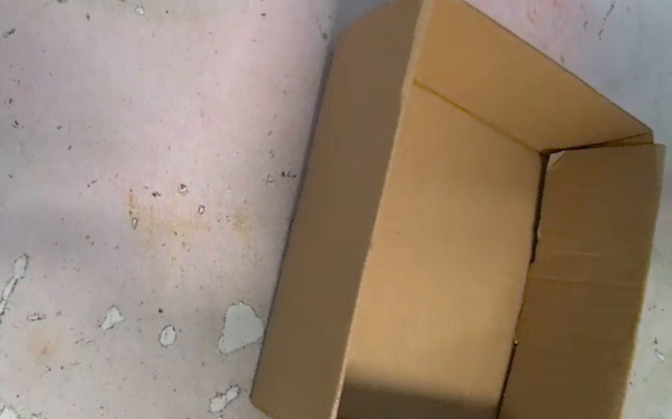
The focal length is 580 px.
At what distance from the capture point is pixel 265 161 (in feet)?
0.806

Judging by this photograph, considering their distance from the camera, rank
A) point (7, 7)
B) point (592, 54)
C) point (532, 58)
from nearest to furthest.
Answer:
point (7, 7) → point (532, 58) → point (592, 54)

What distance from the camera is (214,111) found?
23.2cm

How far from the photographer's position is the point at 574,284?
1.064ft

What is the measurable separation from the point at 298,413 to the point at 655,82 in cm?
33.1

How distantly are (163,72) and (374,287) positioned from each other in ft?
0.426

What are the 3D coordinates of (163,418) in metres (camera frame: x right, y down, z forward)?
(-0.066, 0.075, 0.209)

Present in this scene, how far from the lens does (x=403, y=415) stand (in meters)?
0.283

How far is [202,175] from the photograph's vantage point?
22.6 centimetres

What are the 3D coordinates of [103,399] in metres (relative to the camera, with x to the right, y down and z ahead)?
(-0.085, 0.065, 0.195)

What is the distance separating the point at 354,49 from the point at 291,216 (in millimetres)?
70

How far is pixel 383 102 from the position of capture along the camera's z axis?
0.233 m

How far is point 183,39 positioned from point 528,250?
0.705 feet

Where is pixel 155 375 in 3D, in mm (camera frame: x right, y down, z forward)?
(-69, 59, 209)

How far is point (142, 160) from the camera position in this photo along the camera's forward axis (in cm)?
21.1

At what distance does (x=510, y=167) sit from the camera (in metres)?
0.339

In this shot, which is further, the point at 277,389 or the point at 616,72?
the point at 616,72

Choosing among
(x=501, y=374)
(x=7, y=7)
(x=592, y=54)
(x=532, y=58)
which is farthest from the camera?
(x=592, y=54)

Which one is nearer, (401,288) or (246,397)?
(246,397)

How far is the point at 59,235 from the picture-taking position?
18.9 centimetres

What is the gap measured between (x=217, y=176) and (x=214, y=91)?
3.2 centimetres

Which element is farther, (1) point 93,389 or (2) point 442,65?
(2) point 442,65

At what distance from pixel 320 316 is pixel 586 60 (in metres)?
0.250
